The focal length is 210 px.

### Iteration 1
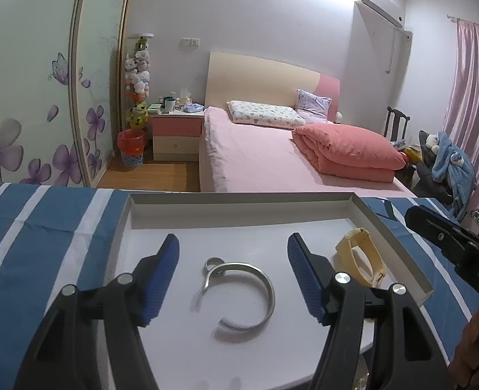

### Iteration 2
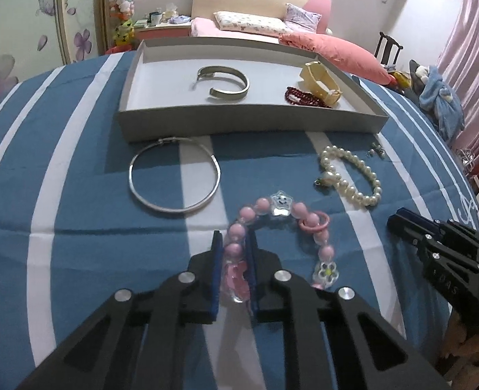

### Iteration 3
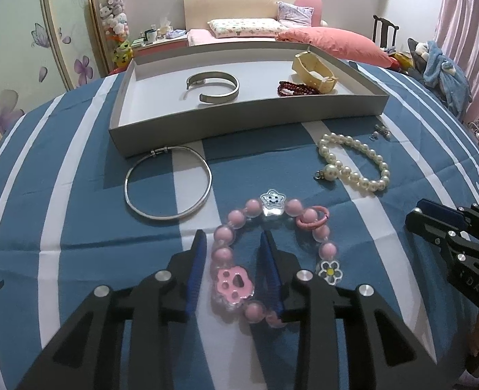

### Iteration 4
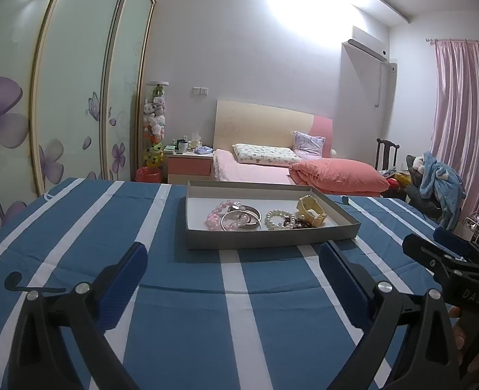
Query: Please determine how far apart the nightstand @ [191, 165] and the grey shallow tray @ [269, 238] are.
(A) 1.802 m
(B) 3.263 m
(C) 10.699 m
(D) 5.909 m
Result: (A)
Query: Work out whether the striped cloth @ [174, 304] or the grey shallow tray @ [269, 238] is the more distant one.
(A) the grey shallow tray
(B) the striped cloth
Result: (A)
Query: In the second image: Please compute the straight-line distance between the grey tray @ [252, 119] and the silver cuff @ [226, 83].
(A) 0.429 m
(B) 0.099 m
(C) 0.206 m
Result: (B)
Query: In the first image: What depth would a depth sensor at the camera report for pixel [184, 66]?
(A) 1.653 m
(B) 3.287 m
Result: (A)
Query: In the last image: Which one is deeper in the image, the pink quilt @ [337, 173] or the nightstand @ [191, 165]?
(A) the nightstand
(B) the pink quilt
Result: (A)
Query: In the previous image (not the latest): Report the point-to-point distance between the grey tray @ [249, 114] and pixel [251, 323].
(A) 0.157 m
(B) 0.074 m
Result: (A)
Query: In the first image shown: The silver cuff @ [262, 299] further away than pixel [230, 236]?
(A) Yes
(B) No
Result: (B)
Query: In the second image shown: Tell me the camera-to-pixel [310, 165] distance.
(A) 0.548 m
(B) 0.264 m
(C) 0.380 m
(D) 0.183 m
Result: (D)
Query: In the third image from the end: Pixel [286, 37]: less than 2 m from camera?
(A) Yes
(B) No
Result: (A)
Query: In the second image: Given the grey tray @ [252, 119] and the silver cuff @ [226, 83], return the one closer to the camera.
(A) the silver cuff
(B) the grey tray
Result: (B)
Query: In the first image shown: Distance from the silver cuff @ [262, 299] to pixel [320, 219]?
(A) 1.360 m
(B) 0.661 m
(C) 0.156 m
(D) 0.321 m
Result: (C)
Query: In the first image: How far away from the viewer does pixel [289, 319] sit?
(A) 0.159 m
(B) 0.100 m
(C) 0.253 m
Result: (A)
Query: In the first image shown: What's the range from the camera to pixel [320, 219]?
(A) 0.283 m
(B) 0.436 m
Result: (A)
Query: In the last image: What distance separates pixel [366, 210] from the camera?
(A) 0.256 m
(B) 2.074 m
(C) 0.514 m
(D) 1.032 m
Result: (C)
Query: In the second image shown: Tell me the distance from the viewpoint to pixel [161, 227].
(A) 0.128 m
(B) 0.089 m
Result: (A)
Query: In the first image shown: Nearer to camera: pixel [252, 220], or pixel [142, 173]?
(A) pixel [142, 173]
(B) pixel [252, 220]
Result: (B)
